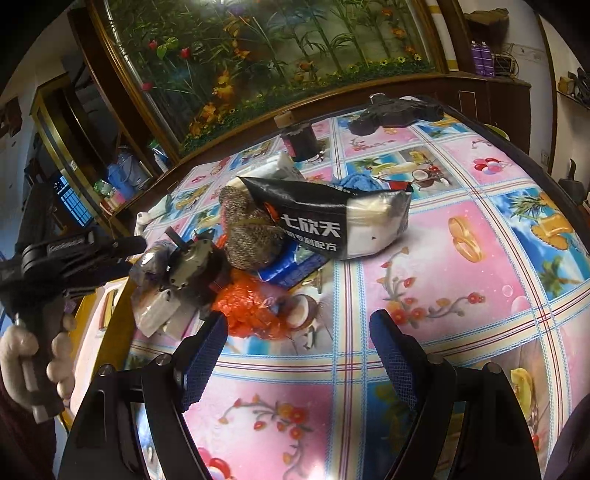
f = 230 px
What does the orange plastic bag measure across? about 6.1 cm
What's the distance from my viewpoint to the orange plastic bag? about 15.8 cm
